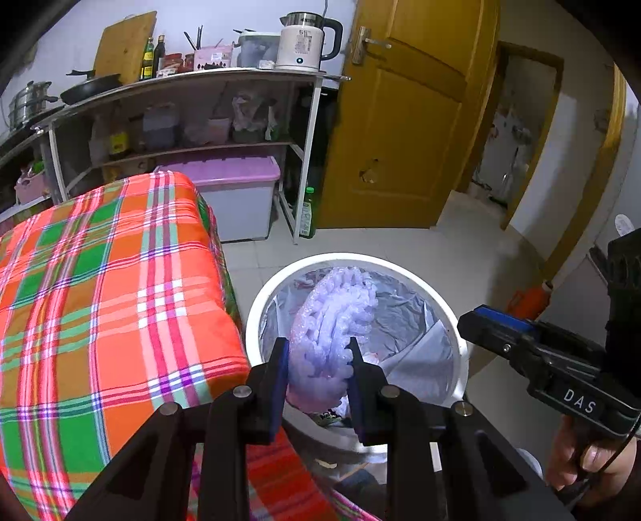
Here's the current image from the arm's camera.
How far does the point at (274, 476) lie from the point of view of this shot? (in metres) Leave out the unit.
0.105
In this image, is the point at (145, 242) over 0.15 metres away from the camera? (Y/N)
Y.
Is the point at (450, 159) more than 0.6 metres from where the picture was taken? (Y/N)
Y.
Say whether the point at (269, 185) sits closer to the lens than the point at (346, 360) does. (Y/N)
N.
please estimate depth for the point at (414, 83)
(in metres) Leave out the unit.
0.747
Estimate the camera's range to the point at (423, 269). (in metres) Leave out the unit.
1.137
